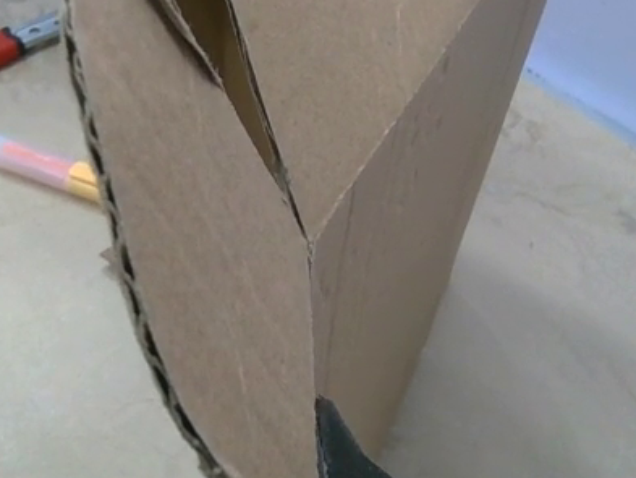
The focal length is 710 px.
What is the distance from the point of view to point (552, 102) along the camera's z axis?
564mm

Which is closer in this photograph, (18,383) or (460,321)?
(18,383)

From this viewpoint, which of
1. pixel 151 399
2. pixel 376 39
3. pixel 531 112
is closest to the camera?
pixel 376 39

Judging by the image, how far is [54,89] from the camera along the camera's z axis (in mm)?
540

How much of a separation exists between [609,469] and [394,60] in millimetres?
316

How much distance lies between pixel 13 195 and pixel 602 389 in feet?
1.275

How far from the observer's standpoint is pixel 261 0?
0.096 meters

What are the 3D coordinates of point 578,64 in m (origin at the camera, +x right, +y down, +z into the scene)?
(0.214, -0.143, 0.583)

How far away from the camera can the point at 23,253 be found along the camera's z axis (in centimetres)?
43.6

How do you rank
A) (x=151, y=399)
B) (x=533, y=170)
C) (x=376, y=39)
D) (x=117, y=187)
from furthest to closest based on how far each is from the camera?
(x=533, y=170)
(x=151, y=399)
(x=376, y=39)
(x=117, y=187)

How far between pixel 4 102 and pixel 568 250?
16.54 inches

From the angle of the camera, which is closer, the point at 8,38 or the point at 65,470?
the point at 65,470

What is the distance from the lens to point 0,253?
435mm

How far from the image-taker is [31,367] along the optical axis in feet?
1.261

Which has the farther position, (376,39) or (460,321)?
(460,321)

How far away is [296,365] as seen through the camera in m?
0.083

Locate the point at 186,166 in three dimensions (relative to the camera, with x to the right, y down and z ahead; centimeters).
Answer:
(-1.4, -0.8, 7.4)

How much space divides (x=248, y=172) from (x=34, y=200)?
16.60 inches

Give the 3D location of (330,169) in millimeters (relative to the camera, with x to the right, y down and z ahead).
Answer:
(2, -10, 104)

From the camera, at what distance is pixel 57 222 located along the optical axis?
0.453 m

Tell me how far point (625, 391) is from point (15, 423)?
335mm

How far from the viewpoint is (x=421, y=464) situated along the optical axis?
36.0cm

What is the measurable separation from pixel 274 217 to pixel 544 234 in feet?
1.360
